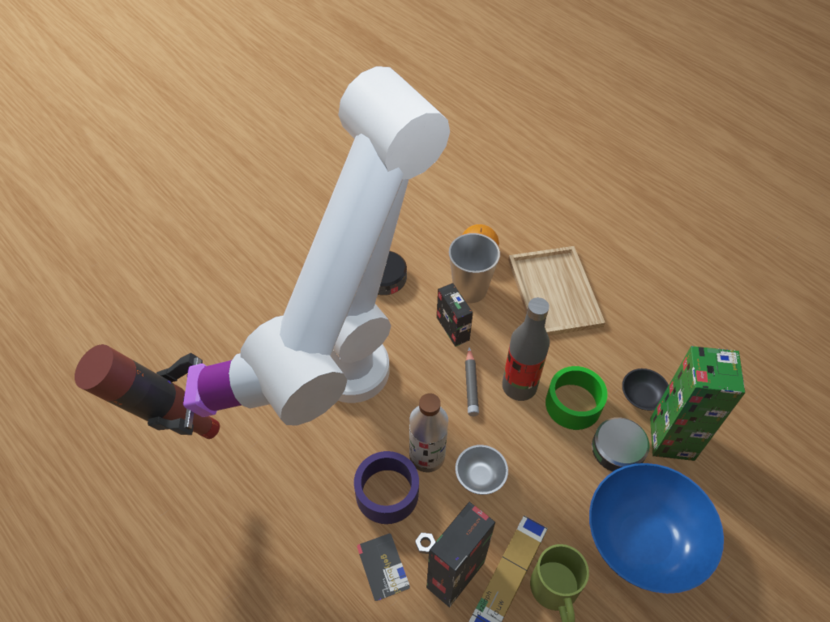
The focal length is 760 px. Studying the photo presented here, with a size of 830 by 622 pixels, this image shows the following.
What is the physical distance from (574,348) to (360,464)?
43.7 cm

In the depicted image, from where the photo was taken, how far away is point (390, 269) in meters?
1.380

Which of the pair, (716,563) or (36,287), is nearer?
(716,563)

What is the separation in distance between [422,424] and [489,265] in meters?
0.393

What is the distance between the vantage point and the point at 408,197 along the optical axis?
153.3cm

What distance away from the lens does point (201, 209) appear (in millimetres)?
1509

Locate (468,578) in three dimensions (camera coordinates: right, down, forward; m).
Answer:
(0.076, 0.377, 1.065)

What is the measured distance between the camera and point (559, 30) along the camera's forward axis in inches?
73.27

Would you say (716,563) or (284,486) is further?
(284,486)

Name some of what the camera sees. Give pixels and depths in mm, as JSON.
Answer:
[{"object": "bowl", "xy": [481, 470], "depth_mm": 1189}, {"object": "bottle", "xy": [527, 353], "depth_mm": 1149}]

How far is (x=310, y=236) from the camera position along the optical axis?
1.471 metres

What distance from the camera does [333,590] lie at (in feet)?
3.561

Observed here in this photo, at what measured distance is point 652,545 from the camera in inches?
44.16

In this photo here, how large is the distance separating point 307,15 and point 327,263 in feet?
3.977

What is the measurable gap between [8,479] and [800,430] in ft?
4.150

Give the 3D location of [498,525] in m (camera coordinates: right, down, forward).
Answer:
(0.125, 0.323, 1.142)

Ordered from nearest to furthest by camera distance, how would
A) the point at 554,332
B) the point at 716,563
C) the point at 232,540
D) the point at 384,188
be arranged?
1. the point at 384,188
2. the point at 716,563
3. the point at 232,540
4. the point at 554,332

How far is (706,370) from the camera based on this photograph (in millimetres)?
1042
